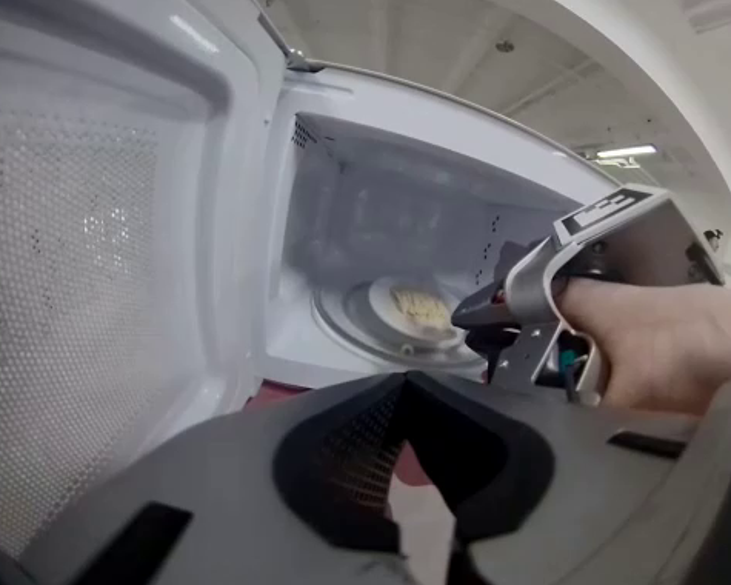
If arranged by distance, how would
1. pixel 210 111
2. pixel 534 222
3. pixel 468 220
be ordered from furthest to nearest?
pixel 468 220
pixel 534 222
pixel 210 111

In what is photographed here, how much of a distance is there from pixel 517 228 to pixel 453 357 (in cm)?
22.3

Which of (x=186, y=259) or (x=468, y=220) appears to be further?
(x=468, y=220)

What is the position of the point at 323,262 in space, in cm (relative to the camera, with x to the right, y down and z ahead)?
(-6.6, -4.7, 36.5)

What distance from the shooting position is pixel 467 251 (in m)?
0.400

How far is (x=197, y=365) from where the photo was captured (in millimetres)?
113

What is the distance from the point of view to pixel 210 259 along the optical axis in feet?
0.333

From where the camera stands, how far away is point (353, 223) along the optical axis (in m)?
0.383

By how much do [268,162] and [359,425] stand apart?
0.479 ft

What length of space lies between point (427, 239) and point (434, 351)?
0.769ft

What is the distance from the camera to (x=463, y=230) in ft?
1.254

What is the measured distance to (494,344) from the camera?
6.70 inches

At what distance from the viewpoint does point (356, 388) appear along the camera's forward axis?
9.5 cm

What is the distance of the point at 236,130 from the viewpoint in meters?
0.084

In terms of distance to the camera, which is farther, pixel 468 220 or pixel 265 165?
pixel 468 220

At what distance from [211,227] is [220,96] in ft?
0.185

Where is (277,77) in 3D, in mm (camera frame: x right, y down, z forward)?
(-51, -112, 91)

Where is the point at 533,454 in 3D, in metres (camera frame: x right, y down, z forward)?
(0.042, 0.044, 0.046)

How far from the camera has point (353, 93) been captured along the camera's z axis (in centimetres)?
10.9

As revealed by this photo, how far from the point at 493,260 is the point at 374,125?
0.315 metres

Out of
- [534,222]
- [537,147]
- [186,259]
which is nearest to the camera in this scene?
[186,259]
